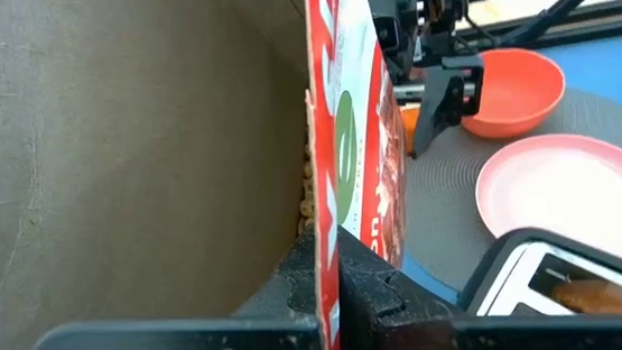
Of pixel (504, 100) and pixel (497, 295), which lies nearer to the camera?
pixel (497, 295)
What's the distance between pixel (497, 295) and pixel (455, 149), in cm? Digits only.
33.0
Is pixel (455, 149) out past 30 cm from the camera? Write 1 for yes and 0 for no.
1
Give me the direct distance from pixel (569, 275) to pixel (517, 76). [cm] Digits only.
39.3
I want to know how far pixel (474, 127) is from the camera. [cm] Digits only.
52.8
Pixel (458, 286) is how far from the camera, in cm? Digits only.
44.9
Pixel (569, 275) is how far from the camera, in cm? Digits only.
26.6
